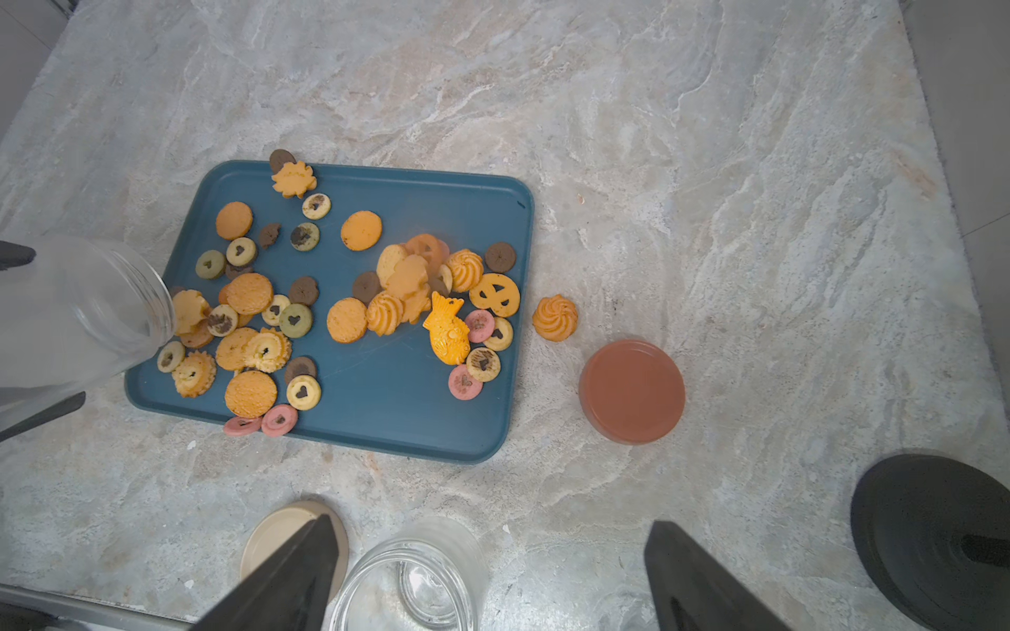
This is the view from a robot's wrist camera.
Width-wise, the reddish-brown lid comes in at 8.6cm.
In this photo, of the reddish-brown lid and the brown cookie near (281,159), the one closer to the camera is the reddish-brown lid.
Looking through the camera, the yellow fish-shaped cookie near (447,337) is about 31.1cm away.
The camera is separated from the tabletop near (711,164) by 36.3cm.
